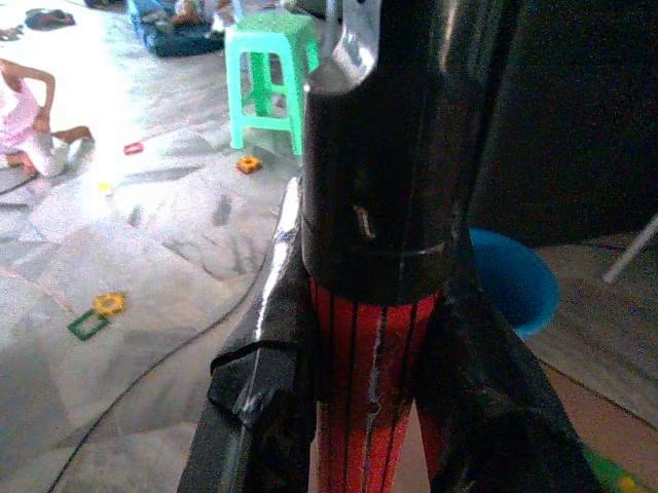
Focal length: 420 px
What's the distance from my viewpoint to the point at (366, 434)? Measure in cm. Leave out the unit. 8.4
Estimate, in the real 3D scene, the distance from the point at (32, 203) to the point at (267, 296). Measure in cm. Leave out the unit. 156.5
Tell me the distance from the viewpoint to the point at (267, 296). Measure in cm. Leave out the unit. 7.0
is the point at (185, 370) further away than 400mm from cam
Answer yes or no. Yes.
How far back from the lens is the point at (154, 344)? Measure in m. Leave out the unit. 0.933
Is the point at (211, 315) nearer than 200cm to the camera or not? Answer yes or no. Yes.
